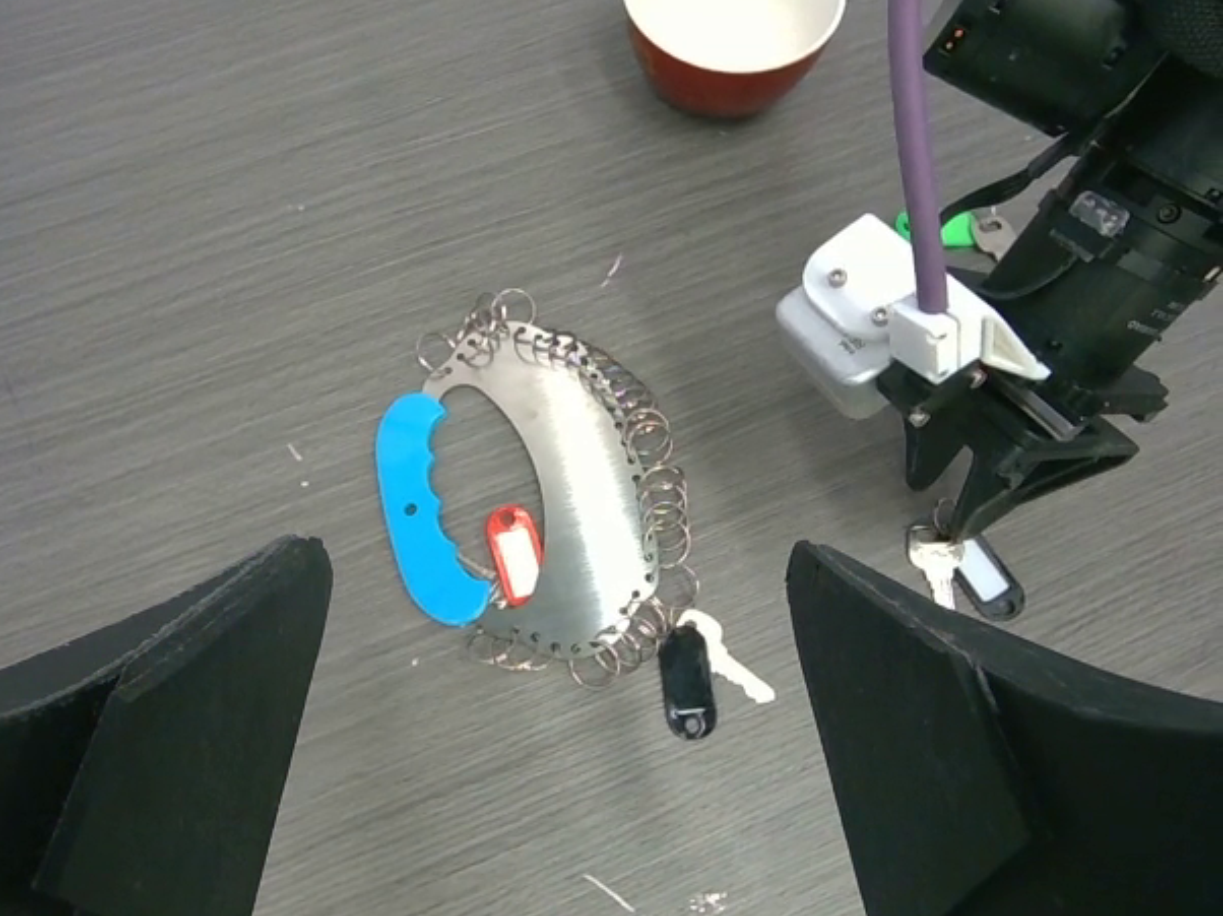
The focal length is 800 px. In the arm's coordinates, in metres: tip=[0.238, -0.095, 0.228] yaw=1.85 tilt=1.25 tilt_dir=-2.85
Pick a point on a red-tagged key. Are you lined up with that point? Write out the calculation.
Red-tagged key: pixel (512, 531)
Spot straight below the gripper: (571, 673)
Offset right in the picture ≈ -0.026 m
Offset up in the picture ≈ 0.064 m
Picture right, in the arm's axes = (cos(yaw), sin(yaw)) = (cos(1.85), sin(1.85)) = (-0.276, 0.961)
Picture up, in the arm's axes = (-sin(yaw), cos(yaw)) = (-0.961, -0.276)
Move = offset right × picture right + offset up × picture up = -0.026 × (-0.276, 0.961) + 0.064 × (-0.961, -0.276) = (-0.054, -0.043) m
New position = tip + move = (0.238, -0.095) + (-0.054, -0.043) = (0.184, -0.138) m
Distance to move = √((-0.054)² + (-0.043)²) = 0.069 m
Lined up (within 0.02 m)? 0.069 ≥ 0.02, so no
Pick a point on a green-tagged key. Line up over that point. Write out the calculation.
Green-tagged key: pixel (959, 242)
Spot straight below the gripper: (571, 673)
Offset right in the picture ≈ 0.208 m
Offset up in the picture ≈ 0.222 m
Picture right, in the arm's axes = (cos(yaw), sin(yaw)) = (cos(1.85), sin(1.85)) = (-0.276, 0.961)
Picture up, in the arm's axes = (-sin(yaw), cos(yaw)) = (-0.961, -0.276)
Move = offset right × picture right + offset up × picture up = 0.208 × (-0.276, 0.961) + 0.222 × (-0.961, -0.276) = (-0.271, 0.139) m
New position = tip + move = (0.238, -0.095) + (-0.271, 0.139) = (-0.033, 0.044) m
Distance to move = √((-0.271)² + 0.139²) = 0.305 m
Lined up before moving (within 0.02 m)? 0.305 ≥ 0.02, so no
